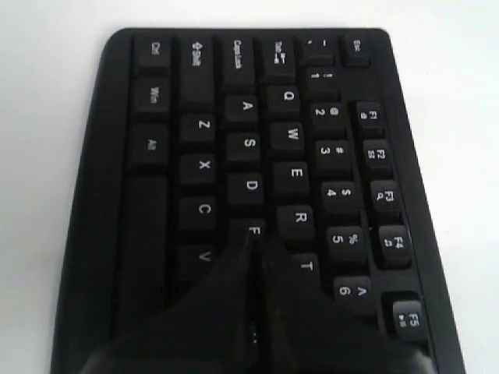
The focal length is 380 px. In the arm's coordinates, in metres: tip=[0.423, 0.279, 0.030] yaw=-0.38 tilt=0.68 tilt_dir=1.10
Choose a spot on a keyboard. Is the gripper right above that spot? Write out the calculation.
Keyboard: at (156, 164)
Where the gripper would land: (247, 282)
Gap right in the picture ≈ -0.036 m
Gap up in the picture ≈ 0.045 m
Picture right, in the arm's axes = (cos(yaw), sin(yaw)) = (cos(-0.38), sin(-0.38)) = (0.929, -0.371)
Picture up, in the arm's axes = (-sin(yaw), cos(yaw)) = (0.371, 0.929)
Move = gap right * picture right + gap up * picture up = -0.036 * (0.929, -0.371) + 0.045 * (0.371, 0.929) = (-0.017, 0.055) m
Goal = tip + move = (0.423, 0.279) + (-0.017, 0.055) = (0.406, 0.334) m
Distance to move = sqrt((-0.017)^2 + 0.055^2) = 0.058 m
Lined up (within 0.02 m)? 0.058 >= 0.02, so no
